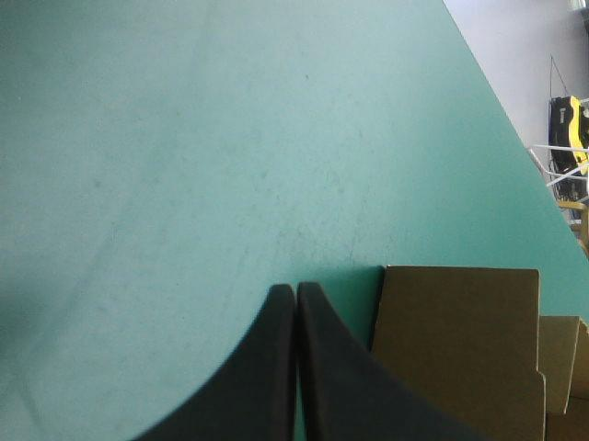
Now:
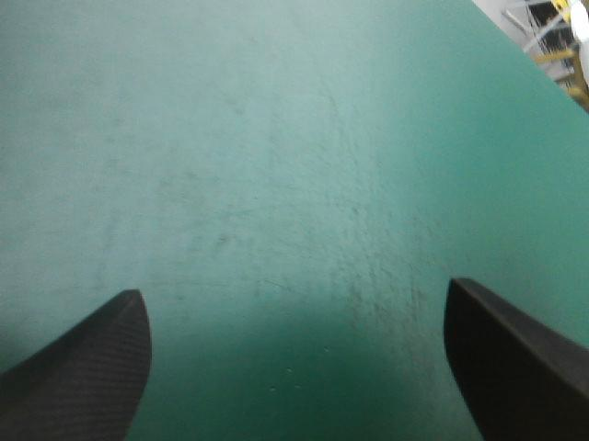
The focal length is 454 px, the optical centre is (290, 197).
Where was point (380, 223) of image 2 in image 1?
hidden
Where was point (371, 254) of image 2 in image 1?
hidden
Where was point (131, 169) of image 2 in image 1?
[264, 216]
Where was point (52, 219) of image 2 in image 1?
[209, 240]
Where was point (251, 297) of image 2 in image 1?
hidden
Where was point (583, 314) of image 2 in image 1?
out of view
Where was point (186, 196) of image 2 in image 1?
[293, 248]
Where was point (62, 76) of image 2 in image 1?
[240, 132]
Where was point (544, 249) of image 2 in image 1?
hidden
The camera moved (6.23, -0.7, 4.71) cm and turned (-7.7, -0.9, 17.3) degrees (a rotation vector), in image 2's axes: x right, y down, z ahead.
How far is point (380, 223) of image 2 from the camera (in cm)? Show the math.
Match in image 1: hidden, so can't triangulate
Estimated depth ≈ 33.5 cm
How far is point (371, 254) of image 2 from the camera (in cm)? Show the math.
Match in image 1: hidden, so can't triangulate
Estimated depth ≈ 31.8 cm
